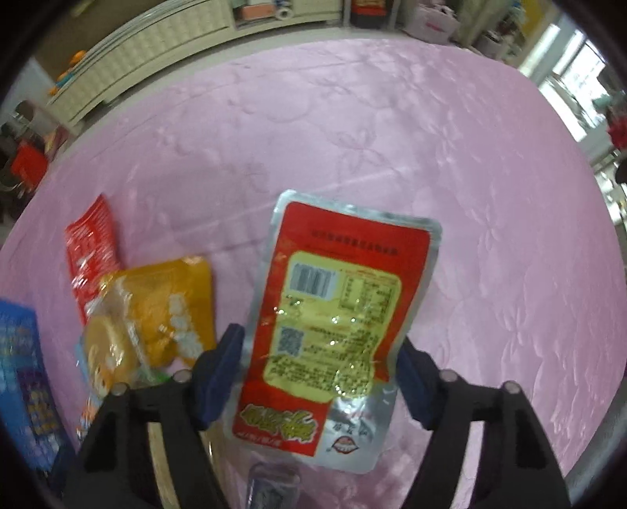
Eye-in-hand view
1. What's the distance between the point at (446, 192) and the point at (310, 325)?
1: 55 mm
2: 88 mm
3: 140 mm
3
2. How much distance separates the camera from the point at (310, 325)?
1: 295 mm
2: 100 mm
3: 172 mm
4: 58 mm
2
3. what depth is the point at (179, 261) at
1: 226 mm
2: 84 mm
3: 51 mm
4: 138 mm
4
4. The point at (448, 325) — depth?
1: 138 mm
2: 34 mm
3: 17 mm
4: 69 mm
1
